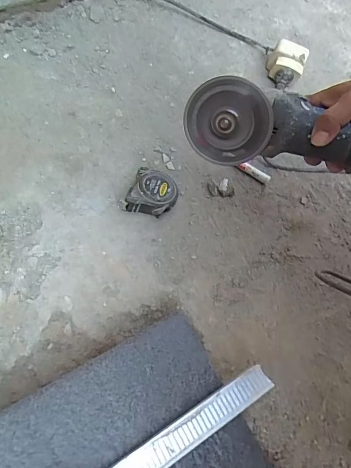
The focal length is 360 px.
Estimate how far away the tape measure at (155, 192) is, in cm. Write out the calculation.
Opposite edges: (129, 187), (177, 200)
Physical size ~ 7.5 cm
Size in pixels = sqrt((177 - 129)**2 + (200 - 187)**2) = 50 px
Distance = focal length * physical size / size in pixels = 360 * 7.5 / 50 = 54.0 cm
